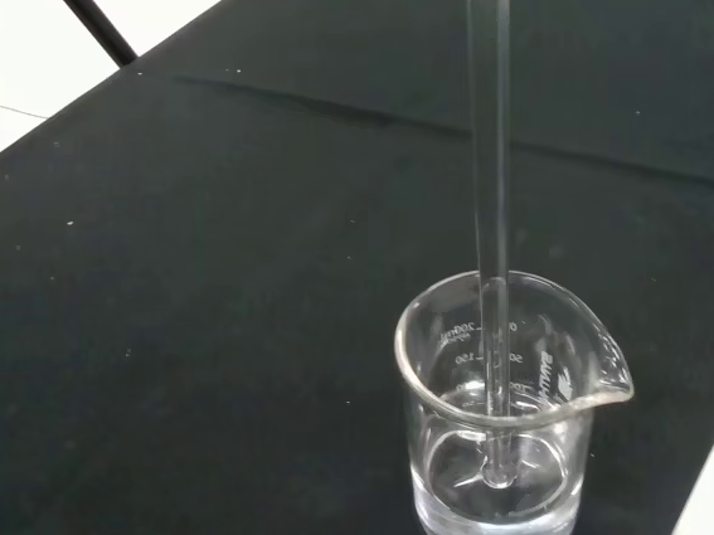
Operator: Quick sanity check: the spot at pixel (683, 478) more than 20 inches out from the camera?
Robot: no
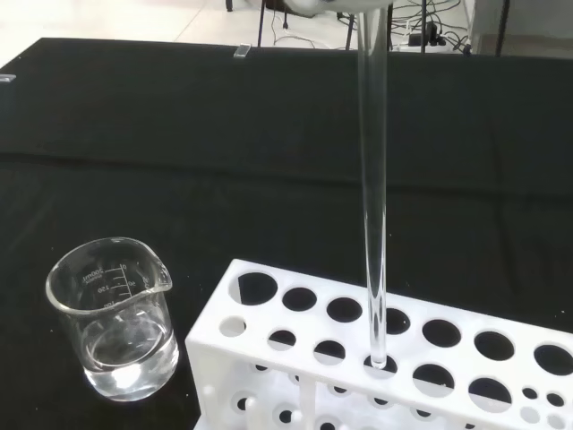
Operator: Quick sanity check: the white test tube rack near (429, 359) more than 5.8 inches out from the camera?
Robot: yes
